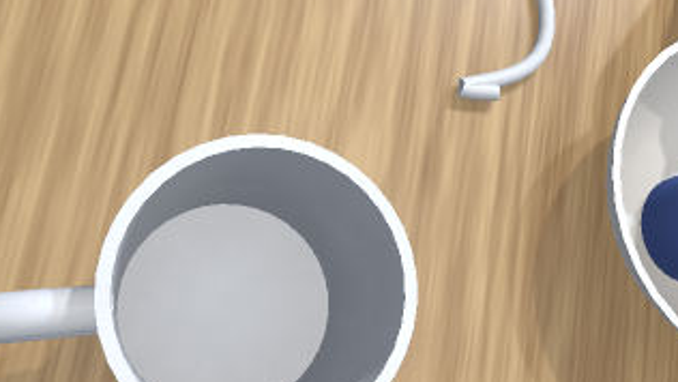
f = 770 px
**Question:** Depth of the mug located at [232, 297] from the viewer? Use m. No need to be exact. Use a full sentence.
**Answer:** The estimated depth of the mug located at [232, 297] from the camera is 0.24 meters.

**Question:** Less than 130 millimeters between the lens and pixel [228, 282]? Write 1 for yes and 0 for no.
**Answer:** 0

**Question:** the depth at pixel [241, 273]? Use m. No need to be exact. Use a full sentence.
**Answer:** Seen from the camera, pixel [241, 273] lies at a depth of 0.24 meters.

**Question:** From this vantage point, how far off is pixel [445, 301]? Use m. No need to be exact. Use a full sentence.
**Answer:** The estimated depth of pixel [445, 301] from the camera is 0.26 meters.

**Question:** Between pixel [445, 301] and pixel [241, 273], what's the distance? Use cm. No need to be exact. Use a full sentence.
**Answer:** The Euclidean distance from pixel [445, 301] to pixel [241, 273] measures 7 centimeters.

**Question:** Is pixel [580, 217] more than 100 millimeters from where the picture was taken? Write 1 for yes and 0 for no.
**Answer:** 1

